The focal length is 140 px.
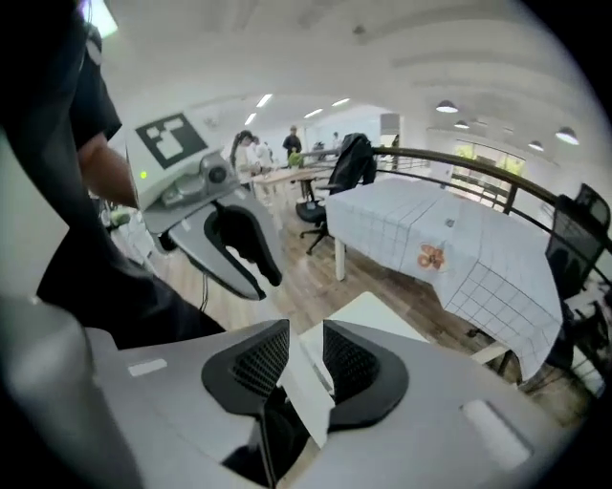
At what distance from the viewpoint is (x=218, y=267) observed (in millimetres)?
104

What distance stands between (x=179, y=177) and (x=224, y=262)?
8.4 cm

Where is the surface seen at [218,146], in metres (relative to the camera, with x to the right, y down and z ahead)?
(-0.082, -0.095, 0.105)

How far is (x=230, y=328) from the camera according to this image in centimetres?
96.9

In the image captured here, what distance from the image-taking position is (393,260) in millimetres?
620

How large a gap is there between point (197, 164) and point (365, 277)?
1352mm

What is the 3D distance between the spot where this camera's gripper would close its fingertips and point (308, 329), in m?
0.985

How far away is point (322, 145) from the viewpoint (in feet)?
10.101

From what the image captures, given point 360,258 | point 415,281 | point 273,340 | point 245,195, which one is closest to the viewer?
point 273,340

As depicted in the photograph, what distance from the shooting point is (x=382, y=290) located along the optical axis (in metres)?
1.115

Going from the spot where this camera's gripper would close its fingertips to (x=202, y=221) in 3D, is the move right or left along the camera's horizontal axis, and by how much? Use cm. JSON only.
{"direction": "left", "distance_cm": 8.4}

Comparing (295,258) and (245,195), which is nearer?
(245,195)

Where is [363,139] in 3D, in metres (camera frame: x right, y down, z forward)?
(0.511, -0.980, 1.071)

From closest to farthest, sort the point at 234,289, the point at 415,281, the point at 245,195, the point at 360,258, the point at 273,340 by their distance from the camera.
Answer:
1. the point at 273,340
2. the point at 234,289
3. the point at 245,195
4. the point at 415,281
5. the point at 360,258

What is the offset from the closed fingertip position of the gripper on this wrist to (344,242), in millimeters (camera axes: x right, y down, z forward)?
(239, -92, 767)

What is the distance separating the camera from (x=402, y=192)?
31.11 inches

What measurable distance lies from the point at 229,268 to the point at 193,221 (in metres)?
0.053

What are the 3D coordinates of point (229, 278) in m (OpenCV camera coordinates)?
(-0.062, 0.024, 0.105)

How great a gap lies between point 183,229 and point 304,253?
1518 mm

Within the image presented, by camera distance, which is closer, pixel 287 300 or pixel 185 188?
pixel 185 188

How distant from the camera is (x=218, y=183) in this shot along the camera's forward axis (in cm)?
11.5

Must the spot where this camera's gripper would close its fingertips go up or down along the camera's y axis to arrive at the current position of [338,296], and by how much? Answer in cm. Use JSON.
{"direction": "down", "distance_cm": 34.2}

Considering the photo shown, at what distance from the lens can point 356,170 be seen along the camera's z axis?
122.9 cm

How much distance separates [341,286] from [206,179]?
1235 millimetres

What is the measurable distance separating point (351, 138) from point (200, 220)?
1.556 m

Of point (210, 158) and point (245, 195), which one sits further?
point (245, 195)

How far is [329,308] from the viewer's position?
105.1 cm
